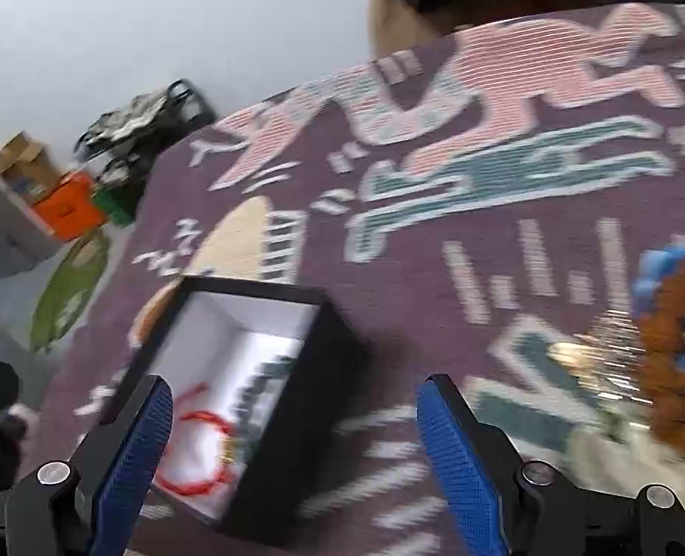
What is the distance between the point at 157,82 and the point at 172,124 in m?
0.235

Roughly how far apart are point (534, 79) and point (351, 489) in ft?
1.068

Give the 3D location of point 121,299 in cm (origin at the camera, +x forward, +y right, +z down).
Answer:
(36.5, -19.2, 2.0)

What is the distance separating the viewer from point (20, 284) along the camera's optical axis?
7.827ft

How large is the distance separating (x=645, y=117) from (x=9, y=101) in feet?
8.255

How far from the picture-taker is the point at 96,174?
6.219 ft

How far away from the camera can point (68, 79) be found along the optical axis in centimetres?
164.9

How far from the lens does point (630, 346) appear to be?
175 mm

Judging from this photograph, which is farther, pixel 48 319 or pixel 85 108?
pixel 48 319

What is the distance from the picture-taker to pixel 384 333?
0.808ft

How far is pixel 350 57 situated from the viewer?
5.204 ft

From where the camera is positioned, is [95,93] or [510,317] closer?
[510,317]

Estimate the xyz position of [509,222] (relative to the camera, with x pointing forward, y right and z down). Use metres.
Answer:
(0.256, 0.099, -0.032)

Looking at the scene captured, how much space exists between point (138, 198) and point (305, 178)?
6.267ft

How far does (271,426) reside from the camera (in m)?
0.174

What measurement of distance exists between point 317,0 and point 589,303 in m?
1.570

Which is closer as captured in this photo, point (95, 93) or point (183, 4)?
point (183, 4)

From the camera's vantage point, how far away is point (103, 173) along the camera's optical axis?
1871 mm

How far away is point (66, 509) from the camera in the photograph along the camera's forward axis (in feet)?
0.210

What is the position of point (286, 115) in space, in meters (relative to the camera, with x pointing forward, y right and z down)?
(0.420, -0.052, -0.158)

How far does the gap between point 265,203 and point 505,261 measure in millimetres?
207

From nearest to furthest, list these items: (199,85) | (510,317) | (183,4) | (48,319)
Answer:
(510,317)
(183,4)
(199,85)
(48,319)

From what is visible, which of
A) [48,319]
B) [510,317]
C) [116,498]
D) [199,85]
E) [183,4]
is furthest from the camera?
[48,319]
